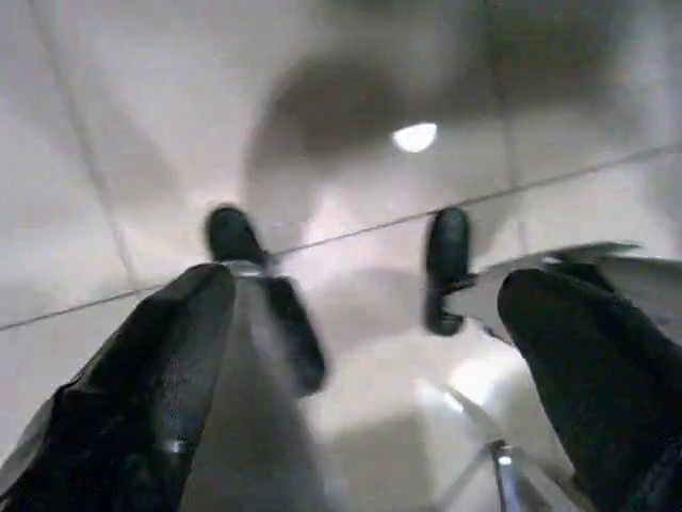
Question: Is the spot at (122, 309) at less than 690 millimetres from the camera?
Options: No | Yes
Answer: Yes

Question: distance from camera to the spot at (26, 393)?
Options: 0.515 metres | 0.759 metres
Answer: 0.515 metres

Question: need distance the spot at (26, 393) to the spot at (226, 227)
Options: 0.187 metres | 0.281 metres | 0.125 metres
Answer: 0.281 metres

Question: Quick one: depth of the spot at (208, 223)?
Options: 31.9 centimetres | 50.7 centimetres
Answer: 50.7 centimetres

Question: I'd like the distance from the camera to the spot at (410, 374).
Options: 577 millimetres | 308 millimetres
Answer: 577 millimetres

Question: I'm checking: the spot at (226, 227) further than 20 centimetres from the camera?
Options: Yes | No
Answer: Yes

